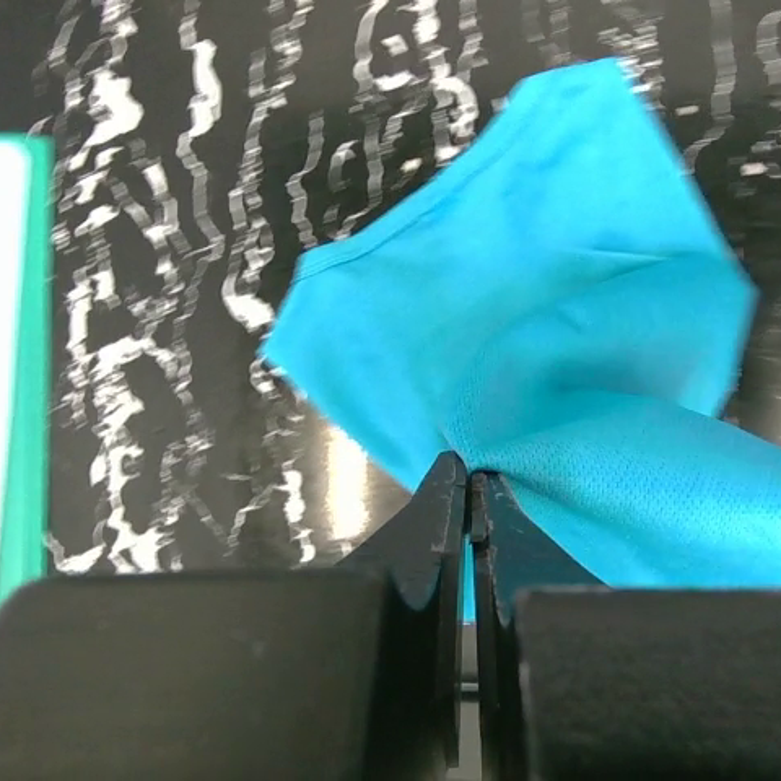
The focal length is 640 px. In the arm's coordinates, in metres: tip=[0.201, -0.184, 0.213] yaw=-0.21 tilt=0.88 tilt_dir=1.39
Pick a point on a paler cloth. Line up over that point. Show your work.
Paler cloth: pixel (402, 337)
Spot straight below the gripper: (485, 434)
Offset right in the image ≈ -0.046 m
Offset up in the image ≈ 0.053 m
Image right, in the arm's axes = (cos(yaw), sin(yaw)) = (cos(-0.21), sin(-0.21)) = (0.978, -0.208)
Image up, in the arm's axes = (-sin(yaw), cos(yaw)) = (0.208, 0.978)
Move = offset right × image right + offset up × image up = -0.046 × (0.978, -0.208) + 0.053 × (0.208, 0.978) = (-0.034, 0.061) m
New position = tip + move = (0.201, -0.184) + (-0.034, 0.061) = (0.167, -0.123) m
Length of the move = √((-0.034)² + 0.061²) = 0.070 m
Lined up to begin with (within 0.02 m)? 0.070 ≥ 0.02, so no
